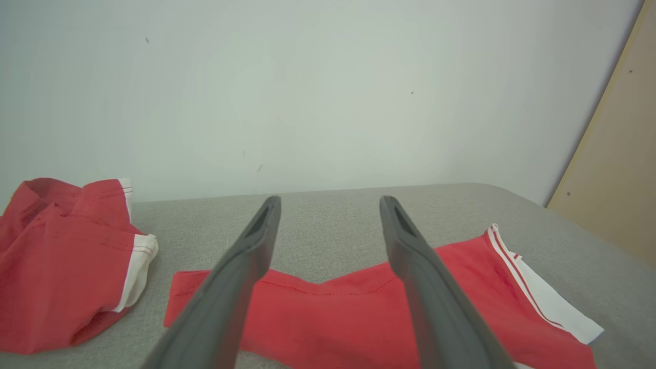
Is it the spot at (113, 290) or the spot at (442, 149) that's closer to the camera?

the spot at (113, 290)

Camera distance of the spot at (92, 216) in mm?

approx. 208mm

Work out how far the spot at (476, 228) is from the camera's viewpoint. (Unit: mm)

approx. 431mm

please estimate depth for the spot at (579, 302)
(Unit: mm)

approx. 313mm

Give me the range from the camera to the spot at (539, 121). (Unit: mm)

approx. 794mm

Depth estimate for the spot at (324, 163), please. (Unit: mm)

approx. 610mm

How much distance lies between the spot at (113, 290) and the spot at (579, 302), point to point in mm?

approx. 528mm

